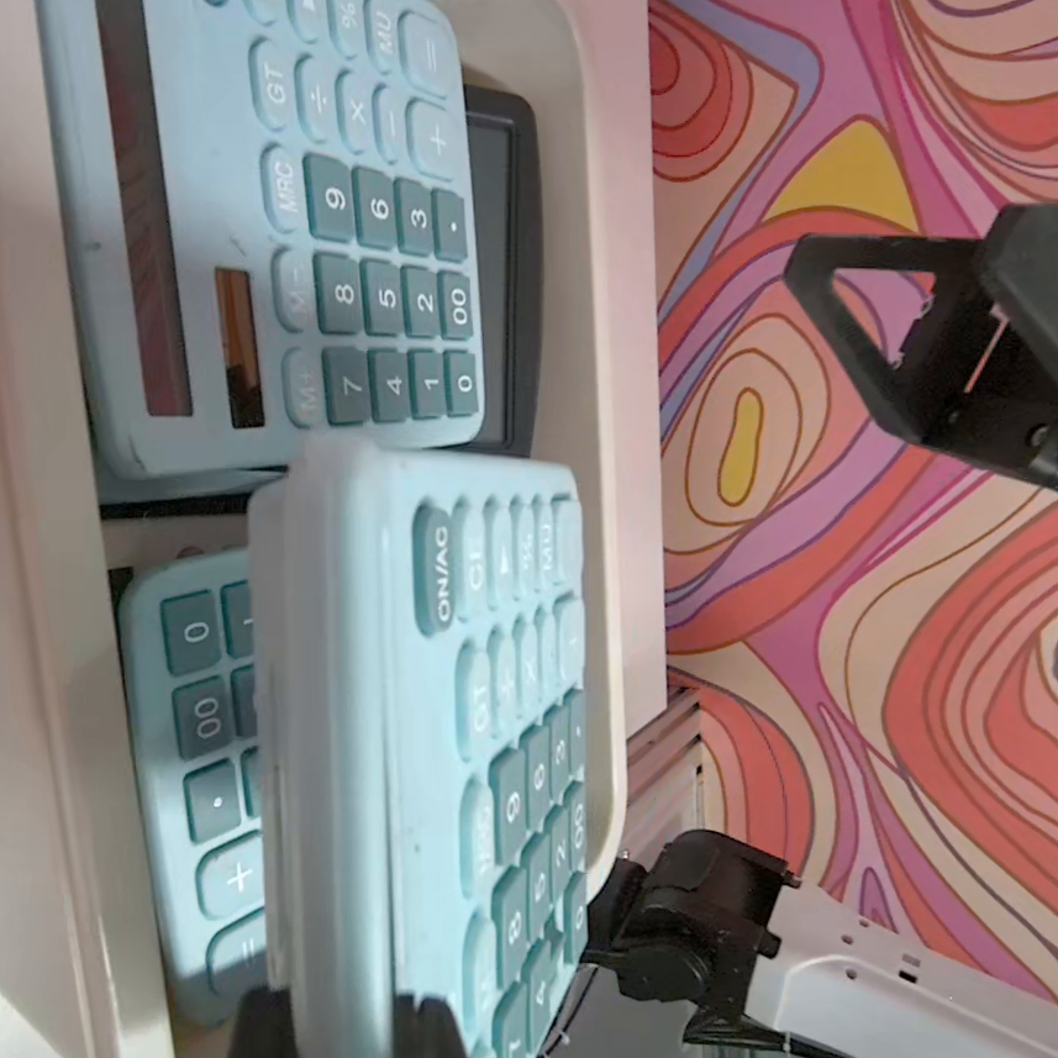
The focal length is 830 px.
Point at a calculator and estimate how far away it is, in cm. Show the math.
Location: (184, 615)
Endpoints: (180, 561), (228, 1017)
Apparent size = √((228 - 180)² + (1017 - 561)²) = 459 px
Actual size ≈ 11.7 cm
Distance from the camera = focal length × actual size / apparent size = 830 × 11.7 / 459 = 21.2 cm
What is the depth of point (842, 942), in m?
0.424
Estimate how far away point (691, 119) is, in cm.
71.3
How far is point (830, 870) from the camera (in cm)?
73.4
